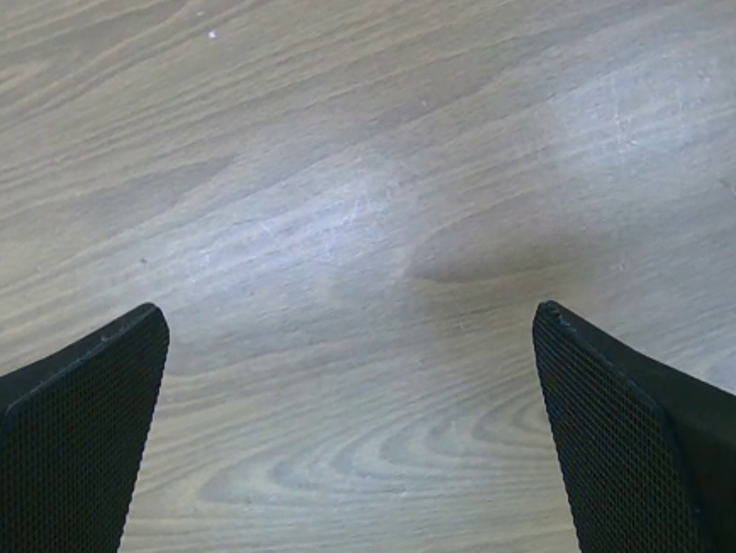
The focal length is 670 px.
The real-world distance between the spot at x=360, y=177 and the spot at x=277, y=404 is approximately 0.10 meters.
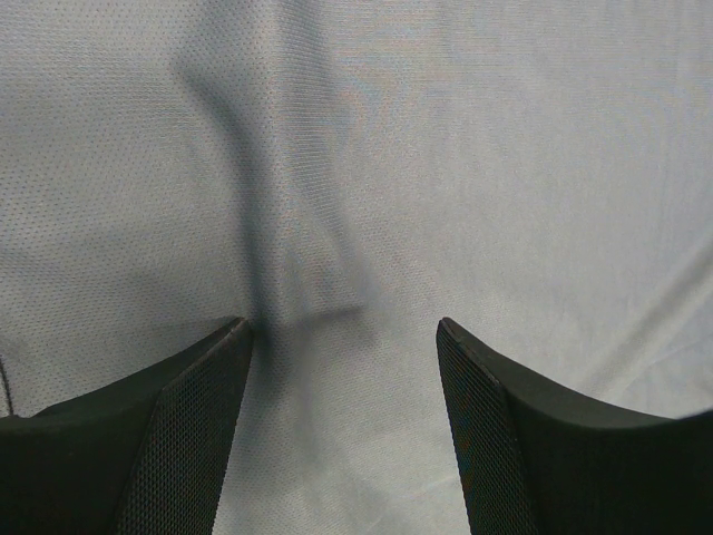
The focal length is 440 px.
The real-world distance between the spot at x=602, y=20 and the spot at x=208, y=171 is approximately 0.18 meters.
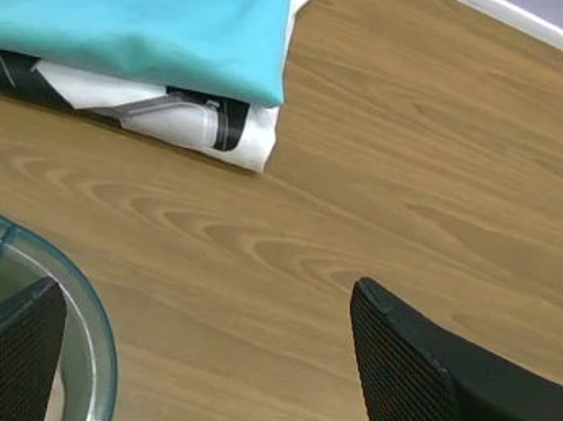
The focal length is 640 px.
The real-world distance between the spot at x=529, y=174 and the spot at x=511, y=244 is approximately 0.07 meters.
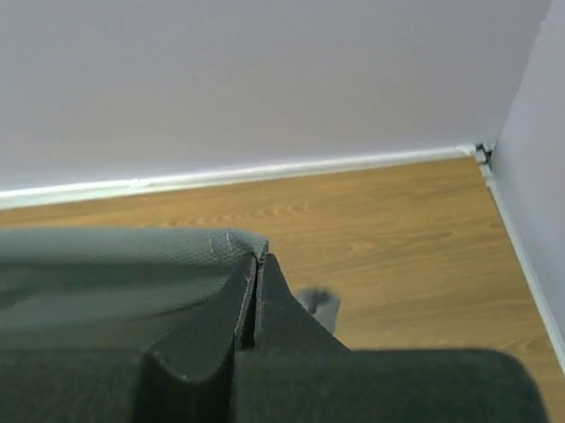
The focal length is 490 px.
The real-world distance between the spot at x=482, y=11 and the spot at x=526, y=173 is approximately 0.24 meters.
